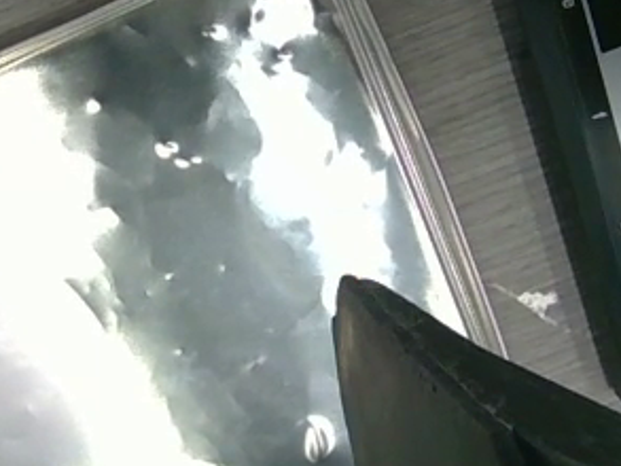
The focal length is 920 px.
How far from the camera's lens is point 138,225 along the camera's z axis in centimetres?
25.8

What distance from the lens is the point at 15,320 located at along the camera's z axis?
0.263 metres

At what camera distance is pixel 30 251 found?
10.06 inches

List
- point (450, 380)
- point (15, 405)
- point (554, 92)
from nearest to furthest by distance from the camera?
point (450, 380), point (554, 92), point (15, 405)

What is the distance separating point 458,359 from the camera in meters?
0.108

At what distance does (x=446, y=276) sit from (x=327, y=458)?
0.226 feet

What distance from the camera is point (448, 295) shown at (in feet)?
0.916

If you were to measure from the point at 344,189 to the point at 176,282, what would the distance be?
55mm

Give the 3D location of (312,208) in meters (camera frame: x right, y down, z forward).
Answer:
(0.000, -0.007, 0.263)

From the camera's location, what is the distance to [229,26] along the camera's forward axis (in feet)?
0.792

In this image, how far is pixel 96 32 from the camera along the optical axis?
0.777ft

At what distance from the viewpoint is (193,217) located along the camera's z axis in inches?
10.19

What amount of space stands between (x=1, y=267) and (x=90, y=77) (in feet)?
0.205

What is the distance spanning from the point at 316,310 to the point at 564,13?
10.5 cm

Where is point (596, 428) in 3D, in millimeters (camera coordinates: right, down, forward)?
(25, 17, 89)

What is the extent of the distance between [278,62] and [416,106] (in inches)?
1.60

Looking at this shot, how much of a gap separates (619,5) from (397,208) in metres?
0.077

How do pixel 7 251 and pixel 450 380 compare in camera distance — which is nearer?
pixel 450 380

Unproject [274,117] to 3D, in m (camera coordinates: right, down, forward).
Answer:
(-0.011, -0.032, 0.252)

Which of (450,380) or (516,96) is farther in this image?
(516,96)

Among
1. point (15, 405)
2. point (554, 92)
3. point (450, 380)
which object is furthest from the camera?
point (15, 405)

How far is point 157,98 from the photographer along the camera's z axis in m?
0.245
